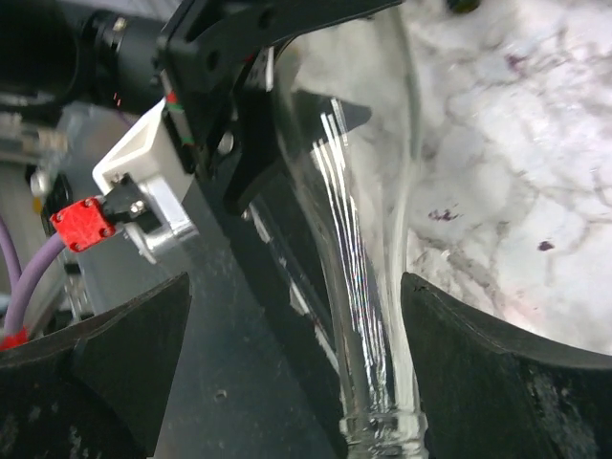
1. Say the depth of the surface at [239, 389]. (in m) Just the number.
0.480
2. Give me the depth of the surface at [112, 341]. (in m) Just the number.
0.090
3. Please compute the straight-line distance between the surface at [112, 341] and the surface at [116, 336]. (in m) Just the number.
0.002
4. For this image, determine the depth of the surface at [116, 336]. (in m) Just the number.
0.091
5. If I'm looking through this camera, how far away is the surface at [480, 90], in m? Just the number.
0.315
